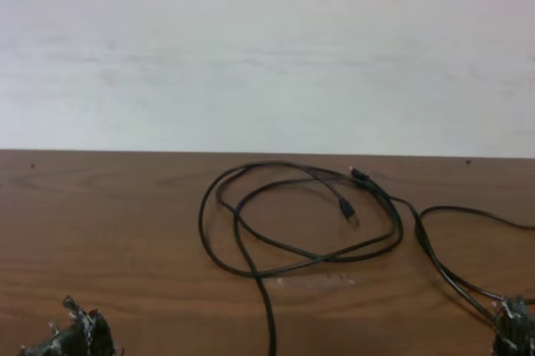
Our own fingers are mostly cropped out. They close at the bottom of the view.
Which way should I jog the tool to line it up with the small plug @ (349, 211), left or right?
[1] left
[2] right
2
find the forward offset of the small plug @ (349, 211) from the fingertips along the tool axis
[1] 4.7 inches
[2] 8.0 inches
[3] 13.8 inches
3
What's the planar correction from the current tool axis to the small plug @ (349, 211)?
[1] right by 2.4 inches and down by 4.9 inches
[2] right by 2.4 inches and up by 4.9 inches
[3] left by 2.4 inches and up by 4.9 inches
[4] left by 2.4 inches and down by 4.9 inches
1
